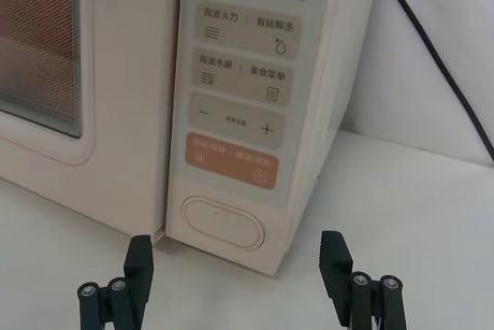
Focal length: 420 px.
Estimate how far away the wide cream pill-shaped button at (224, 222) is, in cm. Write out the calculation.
Real size ≈ 5.7 cm
Edge pixels: (182, 206), (264, 238)
Size in the image = √((264 - 182)² + (238 - 206)²) = 88 px
Distance = focal length × real size / size in the image = 420 × 5.7 / 88 = 27.2 cm
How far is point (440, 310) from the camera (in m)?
0.275
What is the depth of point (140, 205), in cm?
29.6
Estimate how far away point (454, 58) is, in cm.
45.0
